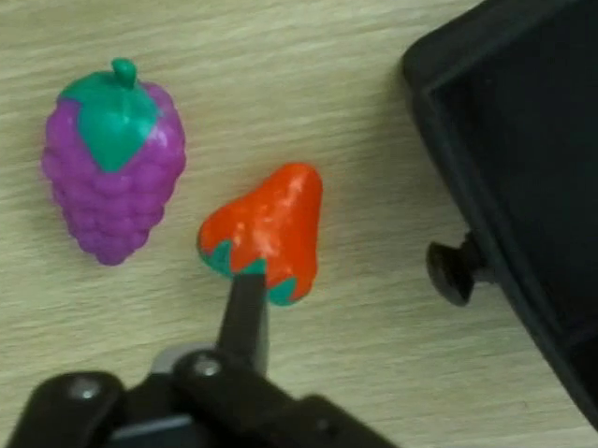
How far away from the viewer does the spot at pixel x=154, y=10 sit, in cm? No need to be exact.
The depth is 24 cm.

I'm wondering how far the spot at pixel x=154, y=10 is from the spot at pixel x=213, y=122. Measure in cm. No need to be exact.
They're about 4 cm apart.

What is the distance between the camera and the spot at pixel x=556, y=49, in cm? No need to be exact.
The spot at pixel x=556, y=49 sits about 23 cm away.

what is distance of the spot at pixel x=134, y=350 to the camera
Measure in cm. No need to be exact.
Roughly 30 cm from the viewpoint.

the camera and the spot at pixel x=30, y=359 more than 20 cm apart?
Yes.

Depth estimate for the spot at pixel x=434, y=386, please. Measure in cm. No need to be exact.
The camera is 29 cm from the spot at pixel x=434, y=386.

